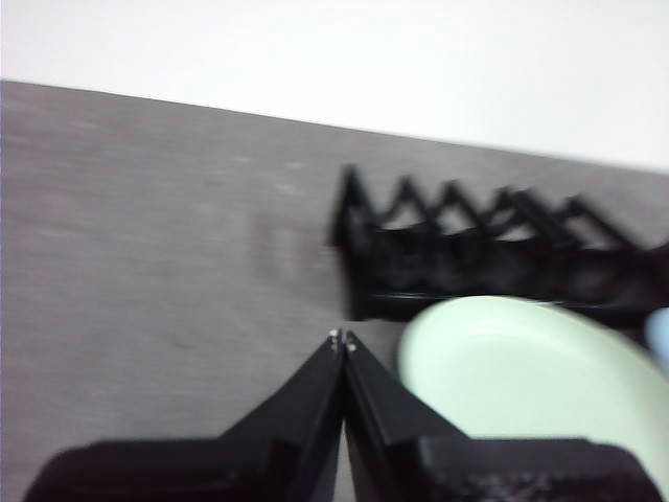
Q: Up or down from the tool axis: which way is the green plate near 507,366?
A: down
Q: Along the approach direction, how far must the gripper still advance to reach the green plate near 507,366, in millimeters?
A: 179
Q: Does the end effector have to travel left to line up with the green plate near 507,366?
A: No.
